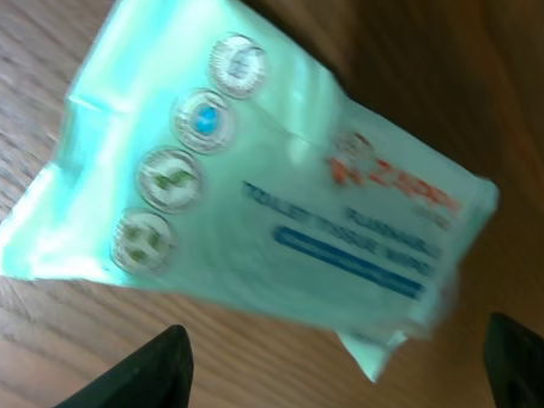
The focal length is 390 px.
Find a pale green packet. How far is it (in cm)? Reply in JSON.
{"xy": [231, 190], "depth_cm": 9.3}
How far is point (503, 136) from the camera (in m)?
0.159
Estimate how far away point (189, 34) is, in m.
0.085
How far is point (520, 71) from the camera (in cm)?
15.0
